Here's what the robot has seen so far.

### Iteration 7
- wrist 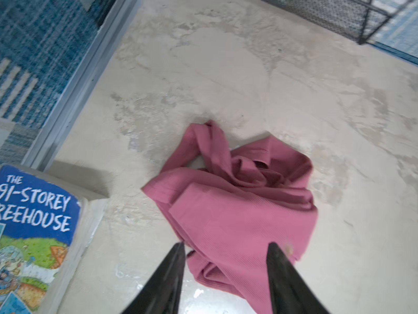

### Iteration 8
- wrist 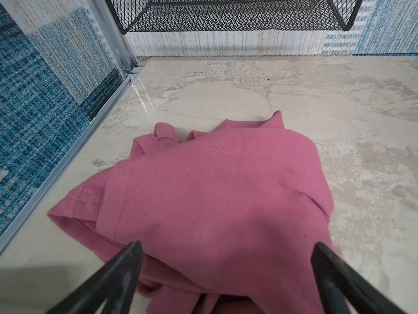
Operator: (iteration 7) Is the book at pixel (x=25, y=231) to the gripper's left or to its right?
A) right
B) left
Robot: B
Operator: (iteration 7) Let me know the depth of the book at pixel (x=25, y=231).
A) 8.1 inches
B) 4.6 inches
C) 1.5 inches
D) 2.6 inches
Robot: A
